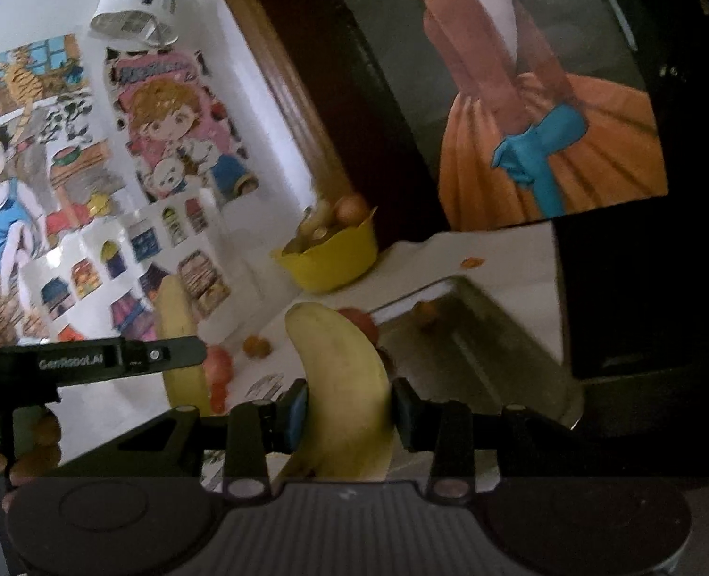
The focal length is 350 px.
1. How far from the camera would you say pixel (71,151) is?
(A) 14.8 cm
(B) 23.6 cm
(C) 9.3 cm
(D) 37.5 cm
(D) 37.5 cm
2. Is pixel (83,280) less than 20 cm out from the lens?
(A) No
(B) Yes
(A) No
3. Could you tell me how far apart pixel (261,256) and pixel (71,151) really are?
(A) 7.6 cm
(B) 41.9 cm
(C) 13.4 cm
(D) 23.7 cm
(B) 41.9 cm
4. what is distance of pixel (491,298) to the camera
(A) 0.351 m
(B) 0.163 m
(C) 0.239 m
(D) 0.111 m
(A) 0.351 m
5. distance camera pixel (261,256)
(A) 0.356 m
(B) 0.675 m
(B) 0.675 m
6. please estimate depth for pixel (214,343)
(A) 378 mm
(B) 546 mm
(B) 546 mm
